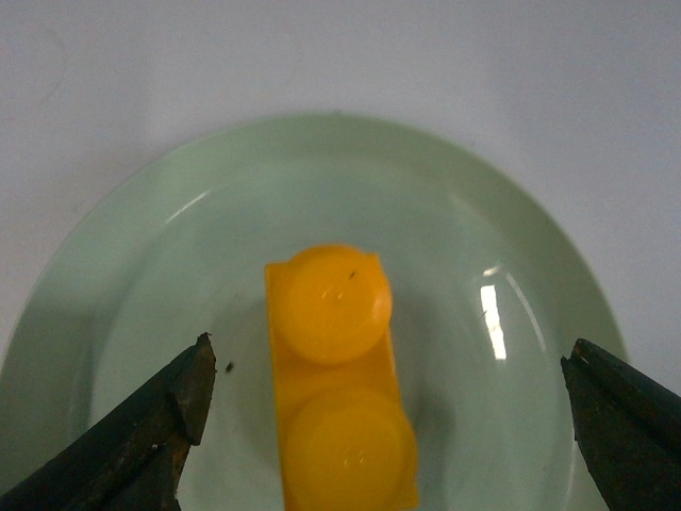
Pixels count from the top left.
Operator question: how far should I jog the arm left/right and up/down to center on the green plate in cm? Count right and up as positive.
(-7.1, 1.1)
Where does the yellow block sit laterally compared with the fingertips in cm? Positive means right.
-1.2
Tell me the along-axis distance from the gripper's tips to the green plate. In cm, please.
5.4
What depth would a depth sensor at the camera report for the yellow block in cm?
9.0
